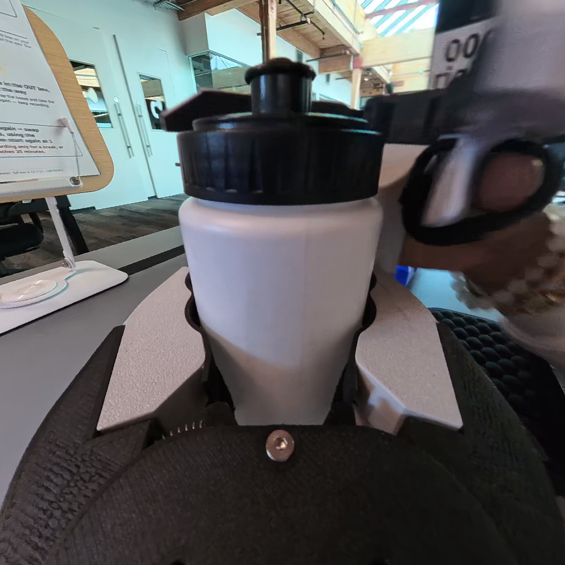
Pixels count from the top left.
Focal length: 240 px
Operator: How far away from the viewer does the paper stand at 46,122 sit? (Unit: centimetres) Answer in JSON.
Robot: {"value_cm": 33.2}
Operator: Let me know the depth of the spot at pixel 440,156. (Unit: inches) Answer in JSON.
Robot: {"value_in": 3.3}
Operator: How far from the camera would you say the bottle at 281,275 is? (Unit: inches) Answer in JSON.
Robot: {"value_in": 2.5}
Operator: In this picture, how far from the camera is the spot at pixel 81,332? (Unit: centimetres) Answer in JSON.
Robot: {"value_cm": 29.9}
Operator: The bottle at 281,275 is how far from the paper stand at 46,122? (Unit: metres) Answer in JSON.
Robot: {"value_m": 0.480}
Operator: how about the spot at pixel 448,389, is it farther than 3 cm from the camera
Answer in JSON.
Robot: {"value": true}
